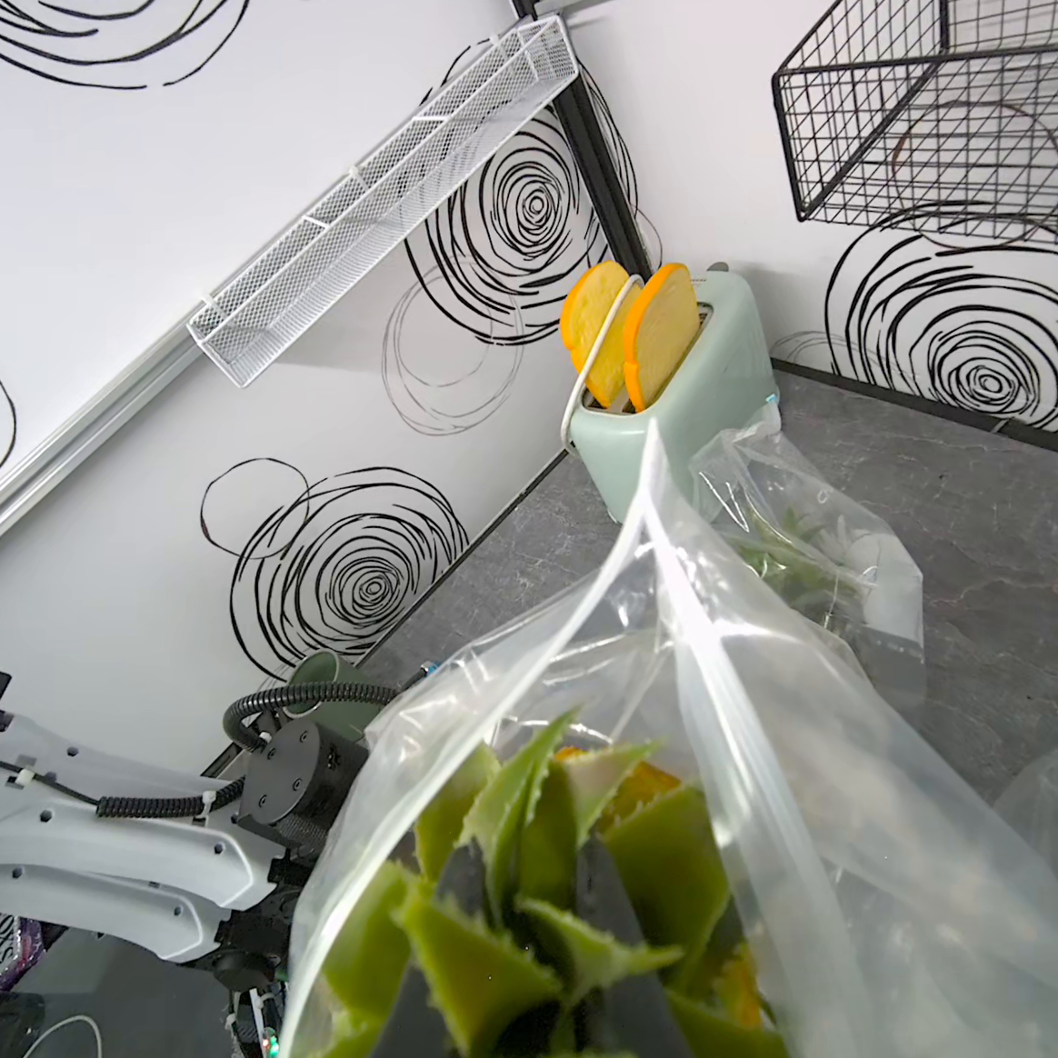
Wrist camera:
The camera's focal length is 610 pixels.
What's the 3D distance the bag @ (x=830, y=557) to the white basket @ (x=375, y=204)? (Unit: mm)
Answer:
512
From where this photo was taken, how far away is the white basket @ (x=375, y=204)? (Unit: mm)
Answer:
603
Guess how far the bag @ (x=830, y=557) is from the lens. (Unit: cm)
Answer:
42.0
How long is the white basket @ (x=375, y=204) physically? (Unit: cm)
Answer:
45.7
